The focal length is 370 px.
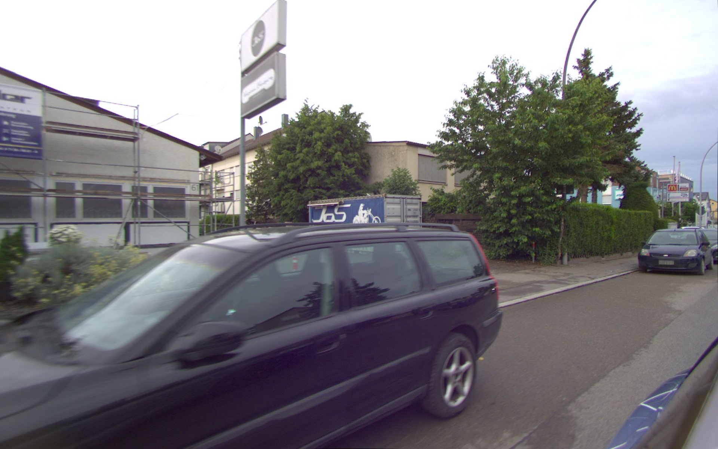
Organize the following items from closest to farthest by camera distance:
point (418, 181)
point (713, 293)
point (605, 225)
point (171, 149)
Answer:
point (713, 293)
point (171, 149)
point (605, 225)
point (418, 181)

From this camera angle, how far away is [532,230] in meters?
12.8

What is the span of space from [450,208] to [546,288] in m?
8.55

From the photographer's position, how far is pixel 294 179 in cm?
2372

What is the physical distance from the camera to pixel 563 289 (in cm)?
858

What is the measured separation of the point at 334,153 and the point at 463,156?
914 centimetres

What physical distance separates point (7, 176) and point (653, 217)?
96.0ft

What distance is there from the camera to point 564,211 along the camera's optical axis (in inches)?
492

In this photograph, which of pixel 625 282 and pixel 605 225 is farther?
pixel 605 225

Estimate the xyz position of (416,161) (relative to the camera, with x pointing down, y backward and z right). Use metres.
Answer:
(-3.41, -22.48, 3.80)

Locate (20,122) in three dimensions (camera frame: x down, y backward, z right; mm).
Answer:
(-2781, -10948, -9854)

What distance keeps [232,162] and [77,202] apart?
101 feet

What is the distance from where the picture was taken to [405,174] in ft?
61.2

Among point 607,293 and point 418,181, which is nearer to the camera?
point 607,293

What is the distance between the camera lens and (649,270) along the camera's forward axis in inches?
497

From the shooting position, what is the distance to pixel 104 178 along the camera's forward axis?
13.2m

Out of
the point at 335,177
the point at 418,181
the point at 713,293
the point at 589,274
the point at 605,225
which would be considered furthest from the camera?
the point at 418,181

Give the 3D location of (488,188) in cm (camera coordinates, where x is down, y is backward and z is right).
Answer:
(-116, -1399, 506)

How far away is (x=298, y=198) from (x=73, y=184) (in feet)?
36.0

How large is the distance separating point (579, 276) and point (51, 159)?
16001 millimetres

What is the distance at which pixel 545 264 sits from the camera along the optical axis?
12.8 metres

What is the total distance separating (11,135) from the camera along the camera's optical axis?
10.8 metres

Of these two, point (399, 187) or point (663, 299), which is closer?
point (663, 299)
